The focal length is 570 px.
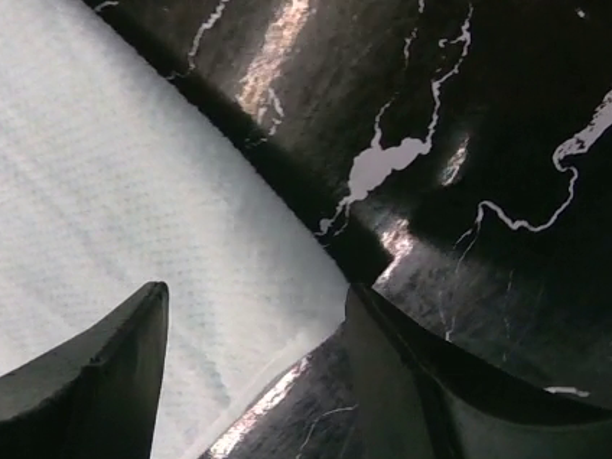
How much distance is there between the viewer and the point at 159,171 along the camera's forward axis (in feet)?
0.627

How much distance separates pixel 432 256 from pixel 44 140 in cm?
15.5

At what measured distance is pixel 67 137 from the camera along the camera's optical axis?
21.0 cm

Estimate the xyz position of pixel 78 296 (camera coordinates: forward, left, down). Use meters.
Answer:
(0.243, 0.100, 0.030)

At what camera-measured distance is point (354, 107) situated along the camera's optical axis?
0.537ft

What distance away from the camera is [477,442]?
0.205 ft

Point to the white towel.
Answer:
(57, 155)

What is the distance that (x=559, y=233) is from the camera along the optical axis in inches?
6.01

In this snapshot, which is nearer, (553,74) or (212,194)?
(553,74)

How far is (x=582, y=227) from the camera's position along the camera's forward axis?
0.491ft

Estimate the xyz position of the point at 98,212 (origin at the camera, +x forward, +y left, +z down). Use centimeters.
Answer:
(21.8, 8.2, -0.7)

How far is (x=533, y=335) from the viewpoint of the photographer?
0.166 m

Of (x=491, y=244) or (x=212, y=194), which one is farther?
(x=212, y=194)

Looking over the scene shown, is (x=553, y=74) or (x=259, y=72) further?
(x=259, y=72)

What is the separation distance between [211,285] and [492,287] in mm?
94

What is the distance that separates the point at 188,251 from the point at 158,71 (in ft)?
0.207

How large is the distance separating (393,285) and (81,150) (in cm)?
12.6

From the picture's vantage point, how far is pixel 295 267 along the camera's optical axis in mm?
181
